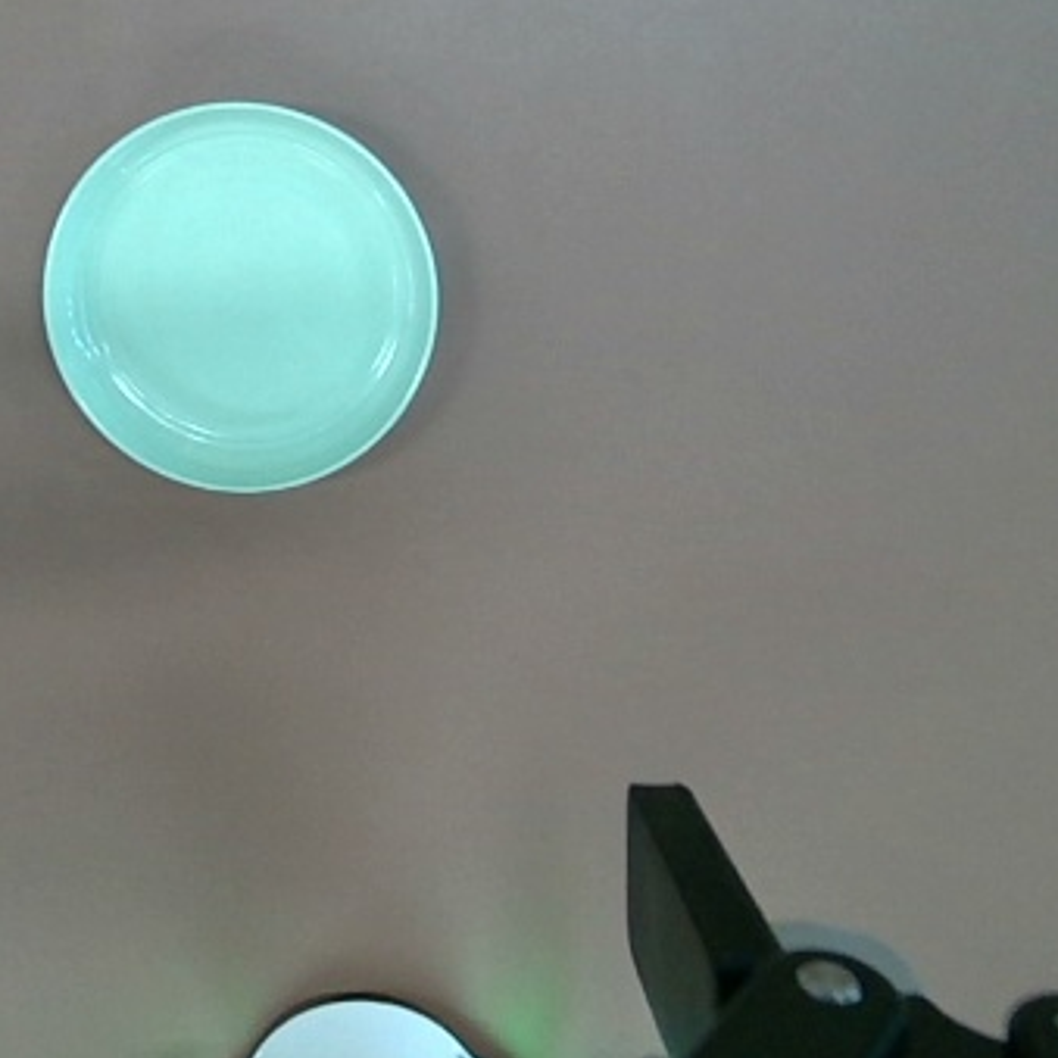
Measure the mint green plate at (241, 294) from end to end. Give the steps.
True size ≈ 19.7 cm
Opposite edges: (45, 298), (435, 298)
Size in the image = 435 − 45 = 390 px
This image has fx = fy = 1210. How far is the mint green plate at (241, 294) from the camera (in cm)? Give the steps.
Distance = focal length × true size / size in the image = 1210 × 19.7 / 390 = 61.1 cm
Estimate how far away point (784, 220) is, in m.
0.61
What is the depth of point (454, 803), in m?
0.69
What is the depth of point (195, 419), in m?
0.64
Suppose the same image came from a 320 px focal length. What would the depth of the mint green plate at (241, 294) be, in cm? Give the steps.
Distance = focal length × true size / size in the image = 320 × 19.7 / 390 = 16.2 cm
